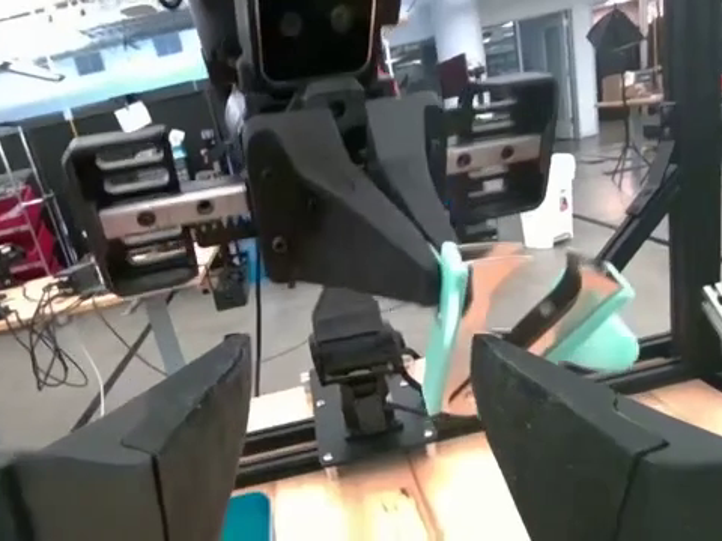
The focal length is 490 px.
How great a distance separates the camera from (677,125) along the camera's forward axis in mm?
485

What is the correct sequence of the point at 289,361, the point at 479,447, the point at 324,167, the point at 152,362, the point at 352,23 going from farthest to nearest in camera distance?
the point at 152,362 > the point at 289,361 > the point at 479,447 > the point at 352,23 > the point at 324,167

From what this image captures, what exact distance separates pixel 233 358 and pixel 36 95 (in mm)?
4836

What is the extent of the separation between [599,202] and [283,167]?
13.710ft

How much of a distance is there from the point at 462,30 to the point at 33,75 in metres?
3.53

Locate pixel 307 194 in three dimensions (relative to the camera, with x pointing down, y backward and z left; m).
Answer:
(-0.024, -0.152, 0.017)

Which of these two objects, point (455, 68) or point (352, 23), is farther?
point (455, 68)

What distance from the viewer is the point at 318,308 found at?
1.608ft

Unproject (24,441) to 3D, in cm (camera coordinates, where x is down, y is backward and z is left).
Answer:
(80.9, -215.4, 159.1)

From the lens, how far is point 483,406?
0.10 meters

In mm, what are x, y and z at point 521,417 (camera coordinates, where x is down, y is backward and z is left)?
(25, -86, -27)

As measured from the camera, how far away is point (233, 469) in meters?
0.09

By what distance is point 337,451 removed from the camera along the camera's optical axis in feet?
1.66

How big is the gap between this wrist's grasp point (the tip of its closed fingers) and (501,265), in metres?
0.04

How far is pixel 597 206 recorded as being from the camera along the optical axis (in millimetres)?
3768

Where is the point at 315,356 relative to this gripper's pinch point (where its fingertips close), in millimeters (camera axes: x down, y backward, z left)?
(66, -373, 48)

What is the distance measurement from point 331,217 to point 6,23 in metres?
5.01

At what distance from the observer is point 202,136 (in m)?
3.85

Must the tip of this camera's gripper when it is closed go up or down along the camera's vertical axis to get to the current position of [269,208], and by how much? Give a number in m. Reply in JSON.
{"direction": "up", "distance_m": 0.040}

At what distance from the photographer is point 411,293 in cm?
12.6

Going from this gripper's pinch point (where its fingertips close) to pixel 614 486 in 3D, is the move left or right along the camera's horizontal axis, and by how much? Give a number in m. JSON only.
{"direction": "right", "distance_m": 0.031}

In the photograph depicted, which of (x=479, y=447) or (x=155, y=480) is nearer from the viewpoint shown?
(x=155, y=480)

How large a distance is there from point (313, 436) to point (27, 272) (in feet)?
12.68

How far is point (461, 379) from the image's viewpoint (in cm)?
12.7

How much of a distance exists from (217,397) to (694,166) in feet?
1.81

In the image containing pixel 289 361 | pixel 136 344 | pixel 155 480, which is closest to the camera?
pixel 155 480

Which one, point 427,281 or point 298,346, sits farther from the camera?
point 298,346
